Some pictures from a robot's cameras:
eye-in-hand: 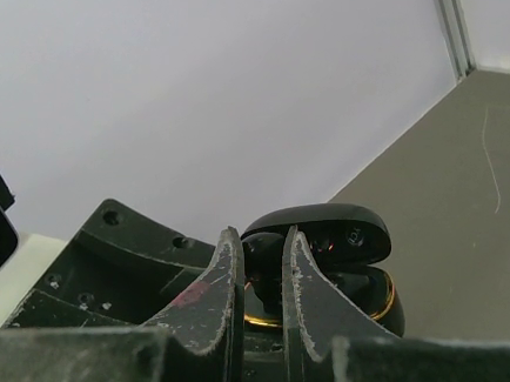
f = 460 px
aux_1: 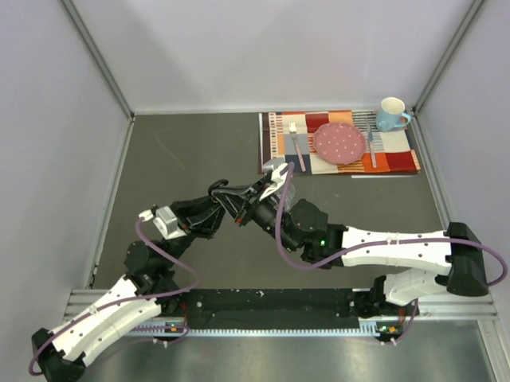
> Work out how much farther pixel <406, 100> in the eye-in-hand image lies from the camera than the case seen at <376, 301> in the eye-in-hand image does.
about 26.0 inches
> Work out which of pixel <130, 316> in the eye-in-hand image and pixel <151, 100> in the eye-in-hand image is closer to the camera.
pixel <130, 316> in the eye-in-hand image
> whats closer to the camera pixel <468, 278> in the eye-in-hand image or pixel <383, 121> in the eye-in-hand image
pixel <468, 278> in the eye-in-hand image
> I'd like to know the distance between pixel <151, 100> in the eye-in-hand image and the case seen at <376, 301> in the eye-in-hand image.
about 20.1 inches
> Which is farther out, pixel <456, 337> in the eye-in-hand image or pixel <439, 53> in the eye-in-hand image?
pixel <439, 53> in the eye-in-hand image
